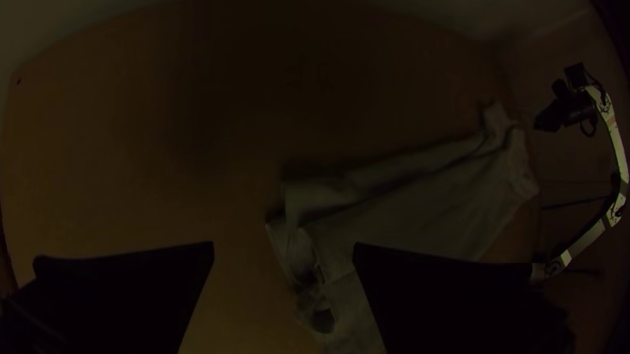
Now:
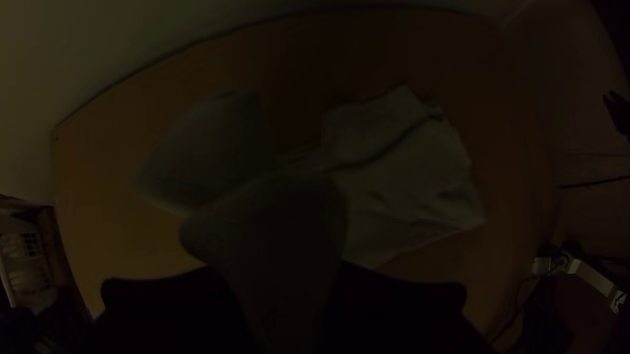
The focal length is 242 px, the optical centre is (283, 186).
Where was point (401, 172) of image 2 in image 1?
[473, 176]
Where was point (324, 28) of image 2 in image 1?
[396, 22]
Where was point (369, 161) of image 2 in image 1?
[457, 161]
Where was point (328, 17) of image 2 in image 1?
[397, 14]
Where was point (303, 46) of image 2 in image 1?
[385, 33]
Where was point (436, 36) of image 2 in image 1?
[469, 58]
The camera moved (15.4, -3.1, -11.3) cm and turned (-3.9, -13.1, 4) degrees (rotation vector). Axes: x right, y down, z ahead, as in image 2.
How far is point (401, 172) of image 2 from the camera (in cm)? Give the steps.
Match in image 1: (473, 176)
Lens distortion: too large to triangulate
Depth by eye ~ 30.4 cm
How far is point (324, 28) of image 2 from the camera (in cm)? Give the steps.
Match in image 1: (396, 22)
Lens distortion: too large to triangulate
Depth by eye ~ 33.7 cm
